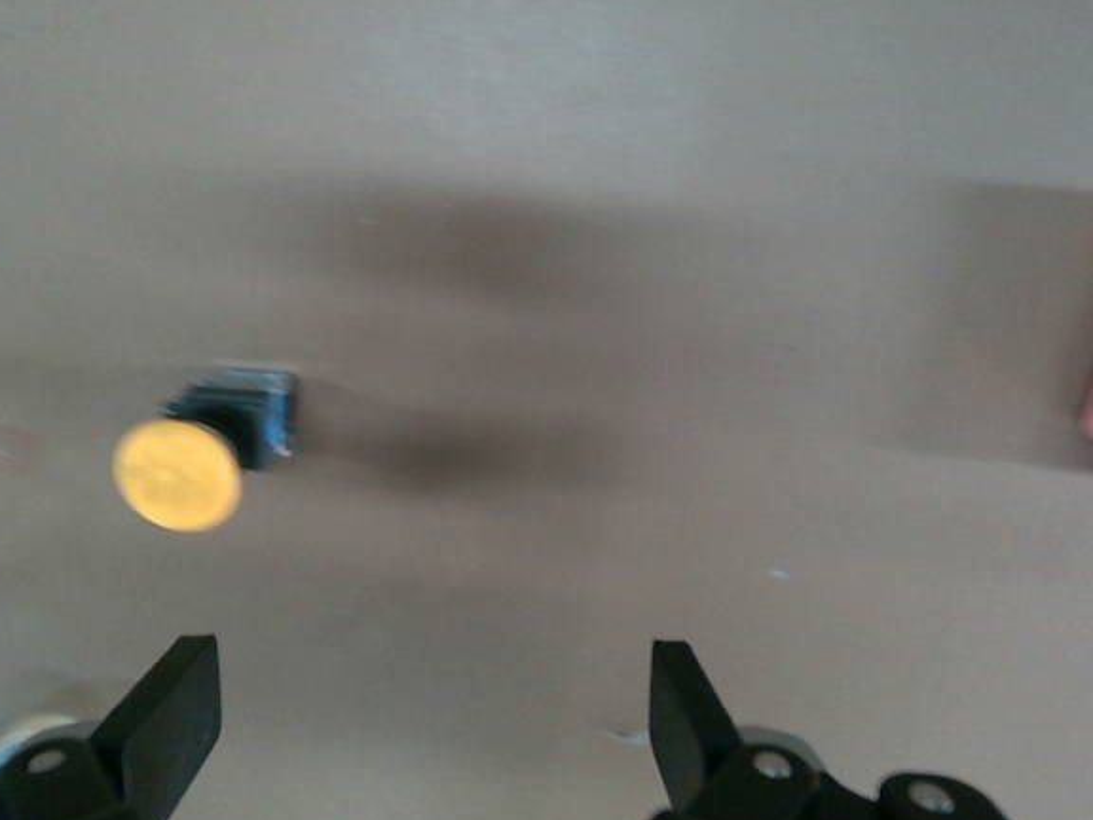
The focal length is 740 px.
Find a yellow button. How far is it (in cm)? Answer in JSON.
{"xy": [175, 465], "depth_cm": 23.6}
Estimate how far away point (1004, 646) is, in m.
0.342
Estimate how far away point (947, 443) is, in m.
0.312
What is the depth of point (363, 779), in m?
0.373
